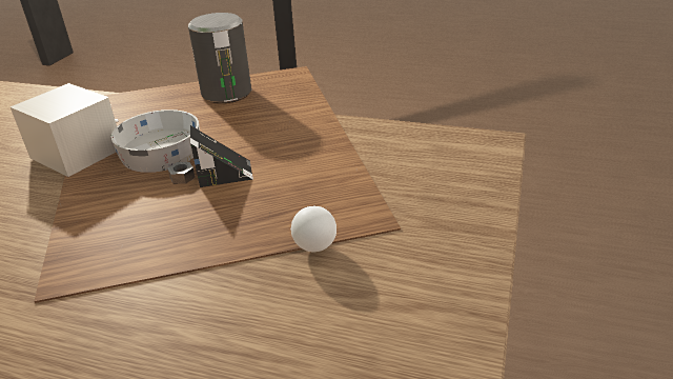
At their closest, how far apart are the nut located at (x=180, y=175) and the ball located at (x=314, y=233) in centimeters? 17.1
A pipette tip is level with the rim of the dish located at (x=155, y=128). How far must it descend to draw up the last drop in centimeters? 2.6
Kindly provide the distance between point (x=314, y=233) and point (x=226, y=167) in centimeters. 17.2
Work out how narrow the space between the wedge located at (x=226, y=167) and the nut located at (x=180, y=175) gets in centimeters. 0.5
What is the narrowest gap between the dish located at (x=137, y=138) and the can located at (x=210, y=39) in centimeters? 8.5
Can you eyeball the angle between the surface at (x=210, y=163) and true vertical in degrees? 0
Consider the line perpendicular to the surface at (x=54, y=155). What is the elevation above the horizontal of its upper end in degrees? 0
